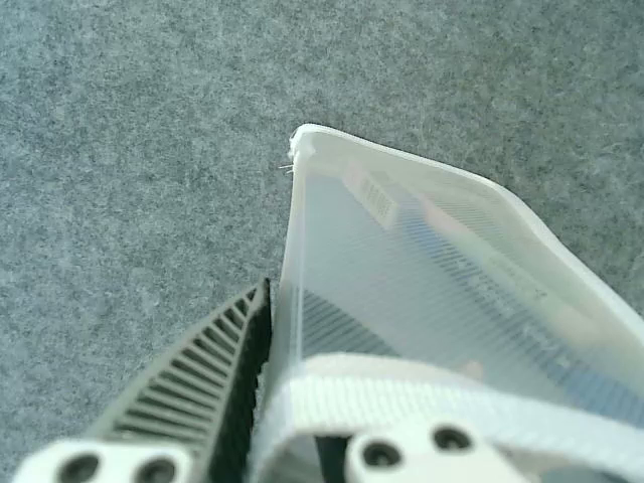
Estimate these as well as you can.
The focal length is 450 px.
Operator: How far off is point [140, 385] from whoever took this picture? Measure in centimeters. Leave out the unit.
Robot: 8.8
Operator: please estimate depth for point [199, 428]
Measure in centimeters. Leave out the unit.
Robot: 8.0
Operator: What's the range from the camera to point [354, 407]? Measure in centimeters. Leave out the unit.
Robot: 8.2
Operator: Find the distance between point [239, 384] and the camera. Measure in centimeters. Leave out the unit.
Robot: 9.5
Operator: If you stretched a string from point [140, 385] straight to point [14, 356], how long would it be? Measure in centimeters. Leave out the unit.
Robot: 20.5
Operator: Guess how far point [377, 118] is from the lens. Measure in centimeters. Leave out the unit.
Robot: 26.1
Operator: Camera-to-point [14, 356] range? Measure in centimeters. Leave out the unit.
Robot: 24.3
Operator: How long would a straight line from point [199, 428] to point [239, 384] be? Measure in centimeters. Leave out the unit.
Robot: 1.5
